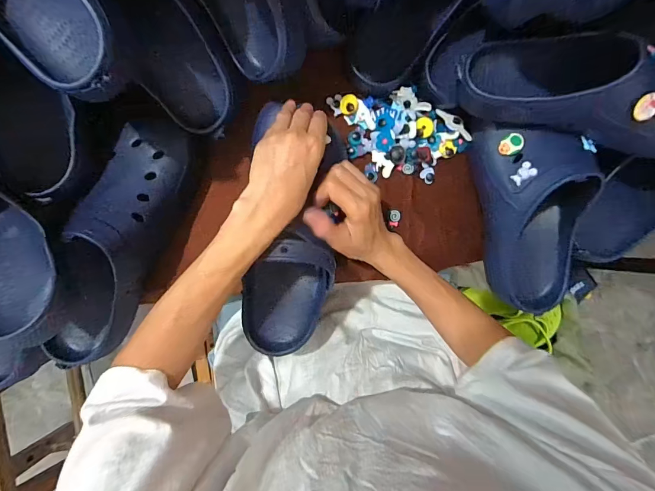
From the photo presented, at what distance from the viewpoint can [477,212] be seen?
0.489 metres

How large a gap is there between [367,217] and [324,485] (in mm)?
244

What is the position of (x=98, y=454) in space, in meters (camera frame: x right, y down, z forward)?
(-0.171, 0.156, 0.272)

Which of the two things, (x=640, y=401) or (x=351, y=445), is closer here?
(x=351, y=445)

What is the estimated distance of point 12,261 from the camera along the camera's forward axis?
1.125 feet

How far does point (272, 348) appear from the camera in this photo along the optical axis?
44.5 centimetres

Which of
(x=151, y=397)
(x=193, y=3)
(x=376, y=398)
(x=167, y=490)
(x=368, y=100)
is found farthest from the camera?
(x=368, y=100)

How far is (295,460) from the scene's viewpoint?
301 mm

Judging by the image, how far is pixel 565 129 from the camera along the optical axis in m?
0.415

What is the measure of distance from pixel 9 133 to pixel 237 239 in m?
0.264

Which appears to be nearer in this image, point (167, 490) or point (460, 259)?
point (167, 490)

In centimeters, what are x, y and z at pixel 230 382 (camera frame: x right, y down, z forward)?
(-14.6, 20.6, 54.5)

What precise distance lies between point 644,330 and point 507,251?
44.61 inches

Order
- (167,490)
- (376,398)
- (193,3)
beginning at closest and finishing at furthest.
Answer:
(167,490)
(193,3)
(376,398)

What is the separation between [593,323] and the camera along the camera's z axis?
115.6 centimetres

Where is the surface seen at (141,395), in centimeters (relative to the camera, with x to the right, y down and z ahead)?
(-16.2, 13.0, 31.5)

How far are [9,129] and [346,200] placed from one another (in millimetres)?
348

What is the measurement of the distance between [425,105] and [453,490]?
40.0cm

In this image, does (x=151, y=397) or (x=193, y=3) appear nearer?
(x=151, y=397)

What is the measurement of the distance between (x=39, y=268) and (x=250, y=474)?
26.6cm

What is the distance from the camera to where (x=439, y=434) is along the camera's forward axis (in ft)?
1.129

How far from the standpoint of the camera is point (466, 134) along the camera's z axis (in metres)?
0.474

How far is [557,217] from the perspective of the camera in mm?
462
